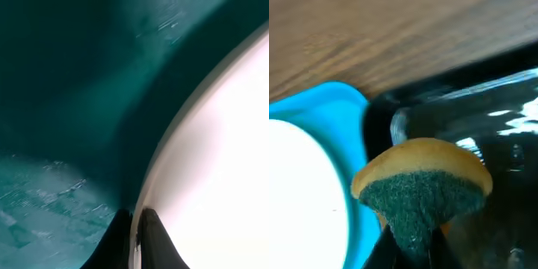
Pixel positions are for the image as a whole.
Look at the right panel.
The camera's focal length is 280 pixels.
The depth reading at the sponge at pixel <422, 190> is 82 mm.
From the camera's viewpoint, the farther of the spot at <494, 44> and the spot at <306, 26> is the spot at <306, 26>.
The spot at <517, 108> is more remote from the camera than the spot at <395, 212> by 115 mm.
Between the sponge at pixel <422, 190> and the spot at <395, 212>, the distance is 10 mm.
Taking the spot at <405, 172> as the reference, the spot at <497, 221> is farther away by 118 mm.
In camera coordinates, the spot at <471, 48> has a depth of 215 mm.
